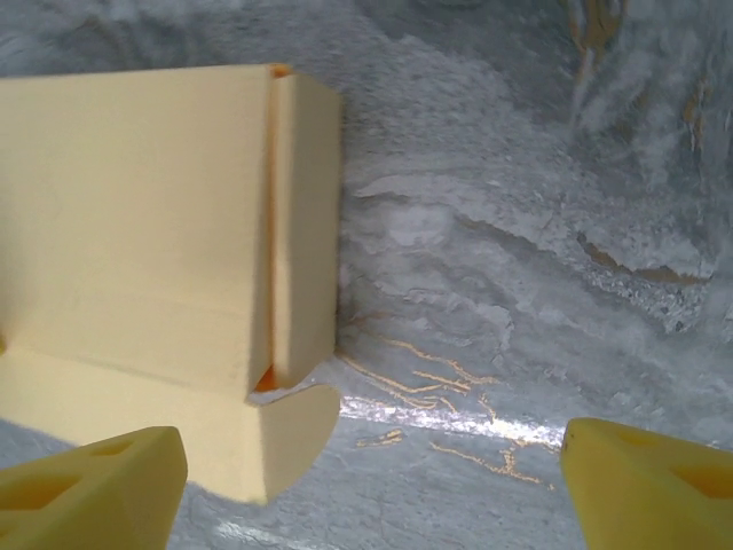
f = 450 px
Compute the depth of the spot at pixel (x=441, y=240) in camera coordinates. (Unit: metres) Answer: 0.165 m
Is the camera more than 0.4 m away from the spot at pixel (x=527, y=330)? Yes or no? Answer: no
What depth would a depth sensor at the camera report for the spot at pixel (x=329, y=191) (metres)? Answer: 0.165 m
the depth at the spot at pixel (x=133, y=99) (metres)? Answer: 0.145 m
